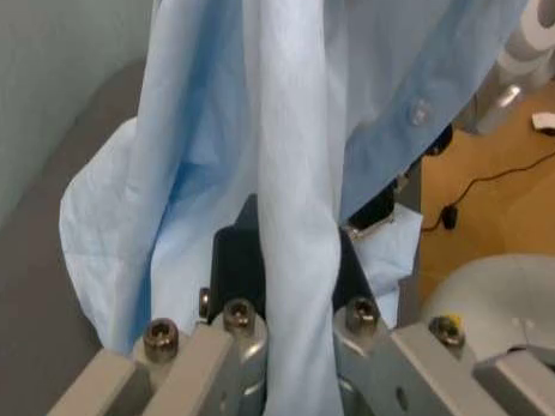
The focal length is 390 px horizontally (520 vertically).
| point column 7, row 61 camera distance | 56.0 cm |
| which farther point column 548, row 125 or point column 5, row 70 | Point column 548, row 125 |
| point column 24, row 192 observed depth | 60.3 cm |
